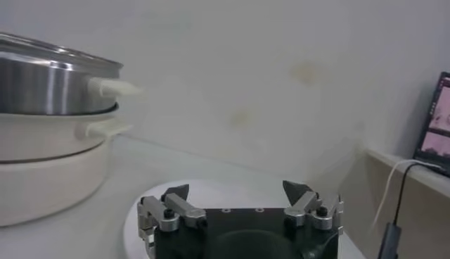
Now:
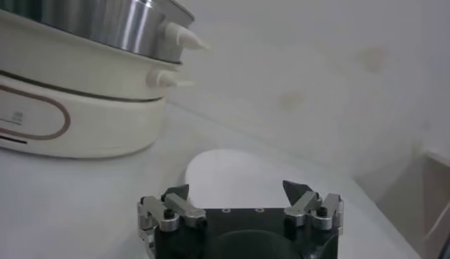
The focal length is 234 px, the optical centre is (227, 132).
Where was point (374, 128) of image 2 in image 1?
[318, 135]
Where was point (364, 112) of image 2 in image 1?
[307, 121]
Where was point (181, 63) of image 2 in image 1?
[115, 108]
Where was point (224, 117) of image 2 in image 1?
[179, 143]
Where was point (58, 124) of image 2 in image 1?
out of view
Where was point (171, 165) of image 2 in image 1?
[117, 208]
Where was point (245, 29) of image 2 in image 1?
[187, 57]
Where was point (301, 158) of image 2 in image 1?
[258, 171]
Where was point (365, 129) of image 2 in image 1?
[310, 136]
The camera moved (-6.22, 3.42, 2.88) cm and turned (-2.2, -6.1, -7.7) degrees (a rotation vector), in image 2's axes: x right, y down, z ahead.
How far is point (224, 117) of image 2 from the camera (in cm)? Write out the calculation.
Match in image 1: (179, 143)
Lens distortion: small
Without the rotation = (179, 143) rotated by (2.2, 6.1, 7.7) degrees = (204, 129)
Parallax in x = 204 - 224 = -20 px
Pixels from centre = 204 - 227 = -23 px
Depth = (focal length * move right - pixels from centre * move ahead) / parallax = (234 * (-6.22) - (-23) * 2.88) / (-20) = (-1455.48 - (-66.24)) / (-20) = -1389.24 / (-20) = 69.5 cm
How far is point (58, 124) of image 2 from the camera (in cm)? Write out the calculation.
Match in image 1: out of view, so can't triangulate
Depth by eye: about 26.1 cm
